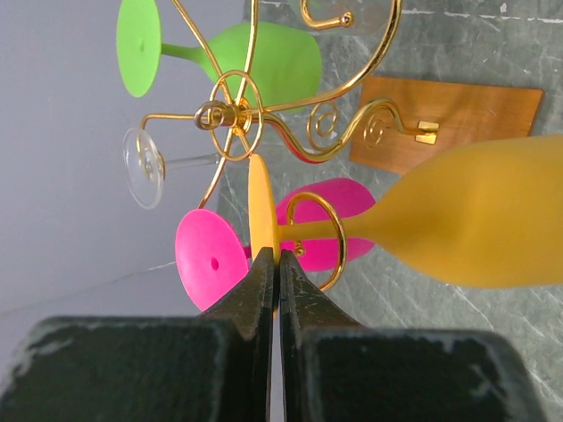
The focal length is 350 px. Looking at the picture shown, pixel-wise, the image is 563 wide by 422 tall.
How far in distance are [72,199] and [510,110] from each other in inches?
25.02

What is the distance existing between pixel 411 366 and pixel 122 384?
26 mm

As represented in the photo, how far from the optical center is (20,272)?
0.56 m

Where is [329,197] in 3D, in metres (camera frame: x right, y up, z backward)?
(0.042, 0.012, -0.303)

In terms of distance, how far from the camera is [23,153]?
50.6 centimetres

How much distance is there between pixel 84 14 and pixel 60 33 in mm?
43

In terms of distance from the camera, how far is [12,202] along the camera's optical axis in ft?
1.70

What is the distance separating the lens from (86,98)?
1.759 ft

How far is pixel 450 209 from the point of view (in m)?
0.16

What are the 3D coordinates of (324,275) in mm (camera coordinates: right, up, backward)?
(75, -113, -613)

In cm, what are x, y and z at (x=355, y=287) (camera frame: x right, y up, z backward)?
(12.1, -12.5, -56.9)

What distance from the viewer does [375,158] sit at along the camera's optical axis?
488 mm

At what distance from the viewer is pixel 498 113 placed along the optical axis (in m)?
0.38

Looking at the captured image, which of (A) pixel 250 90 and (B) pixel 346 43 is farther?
(B) pixel 346 43

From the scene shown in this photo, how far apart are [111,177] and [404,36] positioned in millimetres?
514

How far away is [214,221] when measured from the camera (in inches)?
8.48

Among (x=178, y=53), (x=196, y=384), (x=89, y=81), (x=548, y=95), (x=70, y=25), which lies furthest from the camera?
(x=89, y=81)

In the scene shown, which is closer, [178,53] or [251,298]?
[251,298]

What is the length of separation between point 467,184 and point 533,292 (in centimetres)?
33.2

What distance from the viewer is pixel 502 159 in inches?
6.19

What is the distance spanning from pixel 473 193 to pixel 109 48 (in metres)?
0.57

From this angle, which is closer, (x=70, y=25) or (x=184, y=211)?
(x=70, y=25)

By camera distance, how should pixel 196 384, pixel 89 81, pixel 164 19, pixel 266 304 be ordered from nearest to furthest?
pixel 196 384 → pixel 266 304 → pixel 89 81 → pixel 164 19
